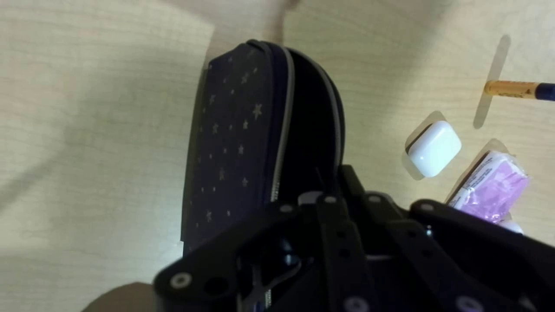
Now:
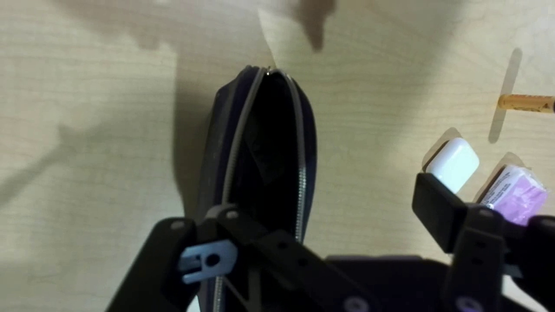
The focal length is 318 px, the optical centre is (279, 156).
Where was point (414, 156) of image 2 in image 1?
[398, 137]
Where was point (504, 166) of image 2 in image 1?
[487, 152]
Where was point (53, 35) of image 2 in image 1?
[47, 0]
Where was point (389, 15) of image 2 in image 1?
out of view
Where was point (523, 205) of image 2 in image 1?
[504, 190]
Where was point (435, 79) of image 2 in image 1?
[422, 62]
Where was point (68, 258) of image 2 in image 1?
[59, 215]
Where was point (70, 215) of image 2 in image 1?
[61, 174]
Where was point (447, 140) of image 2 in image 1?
[431, 123]
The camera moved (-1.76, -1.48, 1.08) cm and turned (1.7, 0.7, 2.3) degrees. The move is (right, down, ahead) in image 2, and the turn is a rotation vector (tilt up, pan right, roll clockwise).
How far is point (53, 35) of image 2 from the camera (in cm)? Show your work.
Match in image 1: (47, 0)
Lens distortion: small
Without the rotation = (47, 0) rotated by (-1.7, -0.7, -2.3) degrees = (38, 20)
Disparity in x = 38 - 53 = -15 px
Pixels from centre = 38 - 279 = -241 px
Depth = (focal length * move right - pixels from centre * move ahead) / disparity = (318 * (-1.76) - (-241) * 1.08) / (-15) = (-559.68 - (-260.28)) / (-15) = -299.4 / (-15) = 20.0 cm
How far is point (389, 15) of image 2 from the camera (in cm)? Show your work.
Match in image 1: out of view, so can't triangulate
Depth by eye ≈ 27.2 cm
